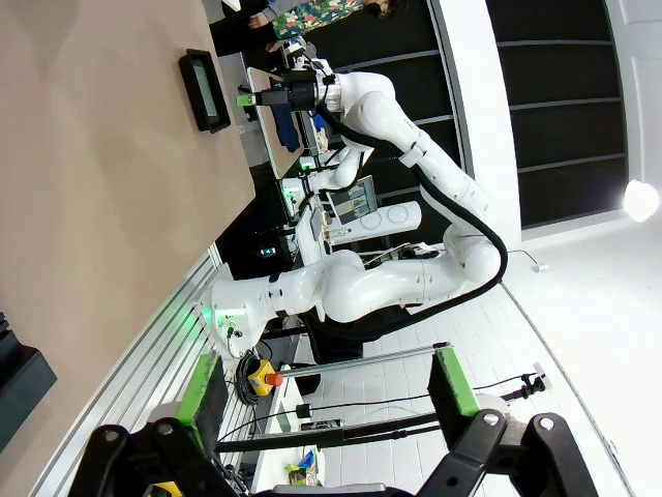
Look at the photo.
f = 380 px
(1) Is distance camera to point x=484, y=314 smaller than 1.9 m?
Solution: No
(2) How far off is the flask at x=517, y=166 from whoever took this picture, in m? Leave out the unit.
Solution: Can't see any flask
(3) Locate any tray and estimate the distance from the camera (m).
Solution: x=204, y=87, 0.73 m
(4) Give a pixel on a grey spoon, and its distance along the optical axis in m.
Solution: Not visible
